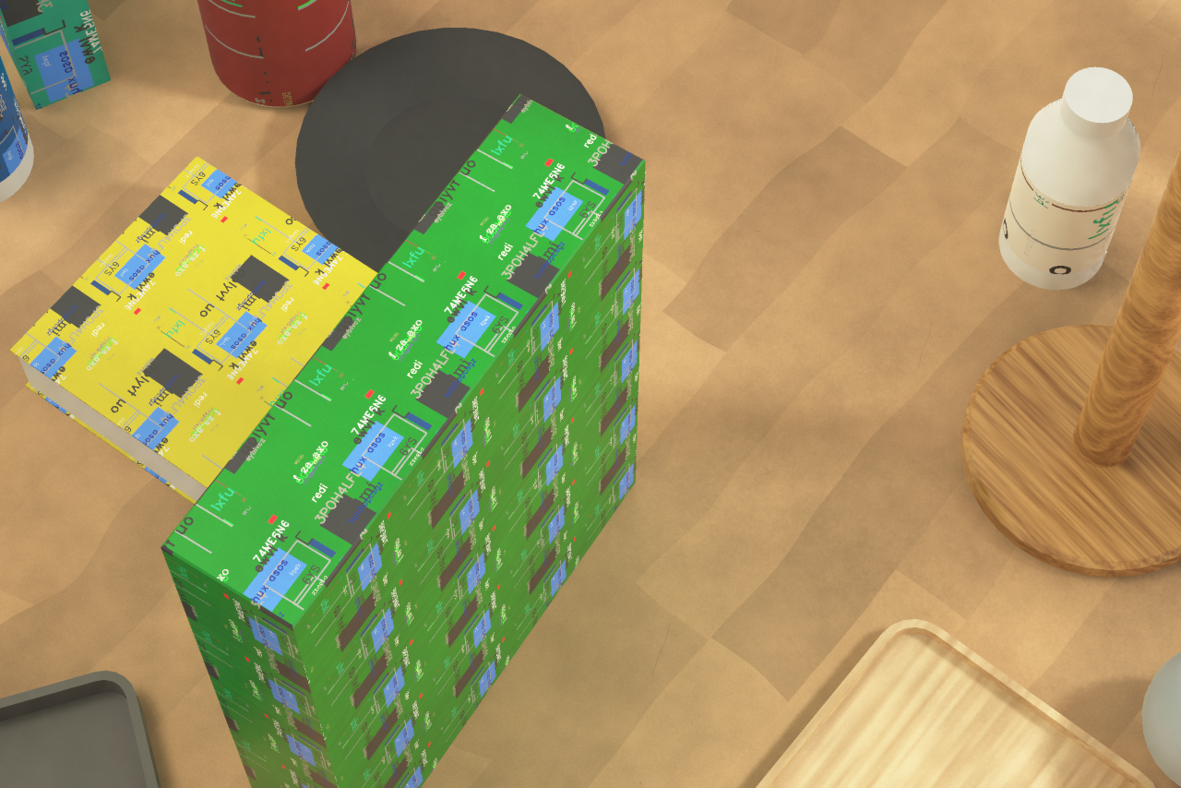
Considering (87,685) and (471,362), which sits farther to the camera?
(87,685)

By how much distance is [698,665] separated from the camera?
3.591 ft

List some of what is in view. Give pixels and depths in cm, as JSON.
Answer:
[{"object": "box", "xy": [428, 470], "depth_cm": 85.5}]

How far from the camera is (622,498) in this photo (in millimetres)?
1129

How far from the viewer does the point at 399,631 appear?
922 millimetres

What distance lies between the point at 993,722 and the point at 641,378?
0.23 m

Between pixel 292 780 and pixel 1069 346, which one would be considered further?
pixel 1069 346

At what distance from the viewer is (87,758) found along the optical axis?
3.515 feet

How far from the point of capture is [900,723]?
1.08 meters

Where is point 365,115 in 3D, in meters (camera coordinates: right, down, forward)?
(-0.112, -0.139, 1.223)

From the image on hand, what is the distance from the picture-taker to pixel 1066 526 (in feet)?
3.64

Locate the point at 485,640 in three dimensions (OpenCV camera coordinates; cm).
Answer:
(-4.4, 10.5, 104.0)

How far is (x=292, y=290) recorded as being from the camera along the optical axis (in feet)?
3.76

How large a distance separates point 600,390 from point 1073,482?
25.1cm

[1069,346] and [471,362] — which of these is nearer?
[471,362]

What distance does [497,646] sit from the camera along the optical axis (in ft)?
3.49

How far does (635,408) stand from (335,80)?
269mm

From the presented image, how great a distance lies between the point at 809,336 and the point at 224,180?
29.0cm
